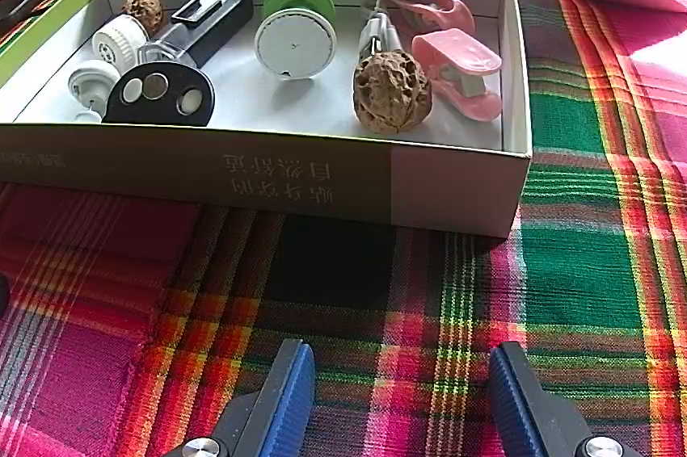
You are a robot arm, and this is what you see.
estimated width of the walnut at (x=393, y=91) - 0.028 metres
